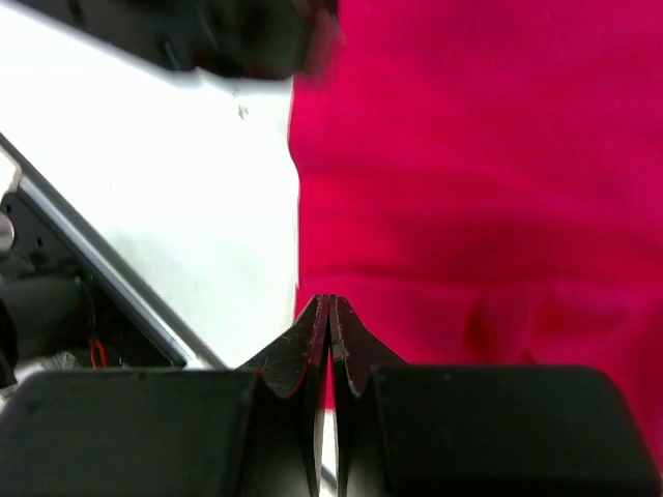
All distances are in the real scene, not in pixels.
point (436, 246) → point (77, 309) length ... 244 millimetres
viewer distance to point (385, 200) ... 211 millimetres
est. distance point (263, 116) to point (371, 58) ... 68 millimetres
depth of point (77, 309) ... 280 millimetres
